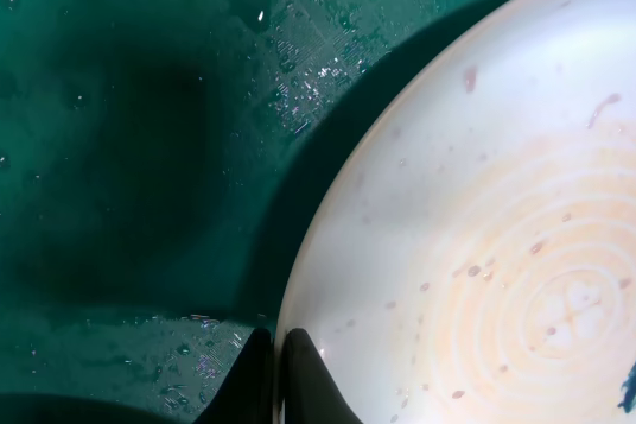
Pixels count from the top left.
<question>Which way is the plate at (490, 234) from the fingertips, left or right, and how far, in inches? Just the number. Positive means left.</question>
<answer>-2.3</answer>
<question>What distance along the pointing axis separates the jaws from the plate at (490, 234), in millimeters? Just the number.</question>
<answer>21</answer>
